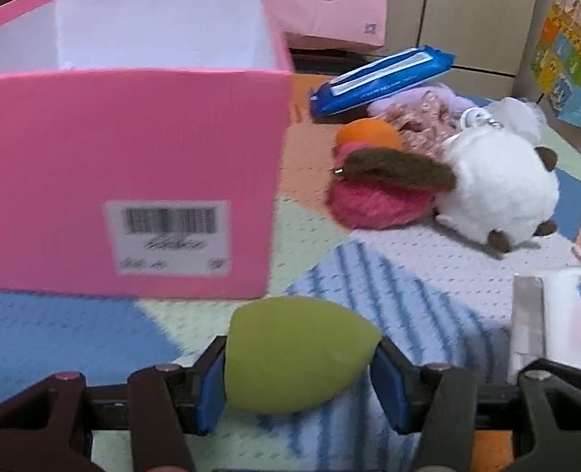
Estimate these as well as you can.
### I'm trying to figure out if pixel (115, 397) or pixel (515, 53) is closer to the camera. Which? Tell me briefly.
Pixel (115, 397).

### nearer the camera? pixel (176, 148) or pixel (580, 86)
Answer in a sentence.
Pixel (176, 148) is nearer the lens.

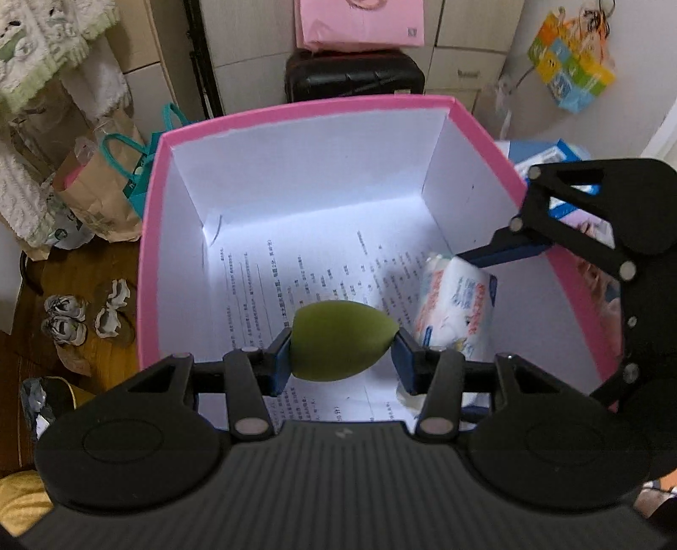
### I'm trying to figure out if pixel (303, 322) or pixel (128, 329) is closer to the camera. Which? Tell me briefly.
Pixel (303, 322).

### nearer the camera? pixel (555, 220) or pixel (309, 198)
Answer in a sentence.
Pixel (555, 220) is nearer the lens.

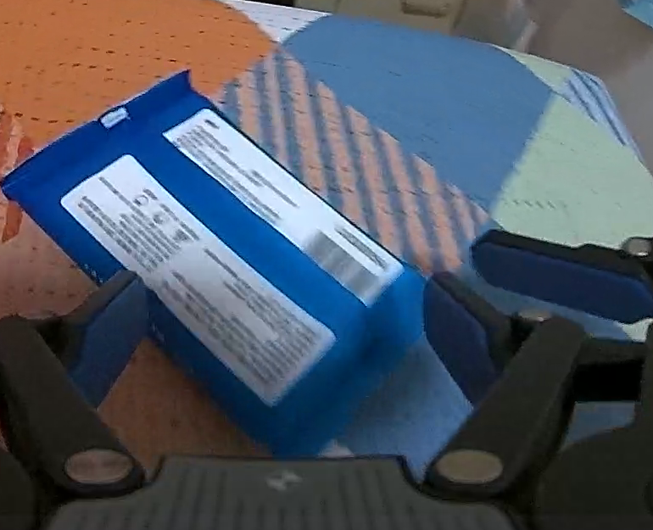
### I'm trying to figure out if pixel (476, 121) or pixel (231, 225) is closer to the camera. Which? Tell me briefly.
Pixel (231, 225).

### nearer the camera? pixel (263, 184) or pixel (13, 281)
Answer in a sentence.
Pixel (13, 281) is nearer the lens.

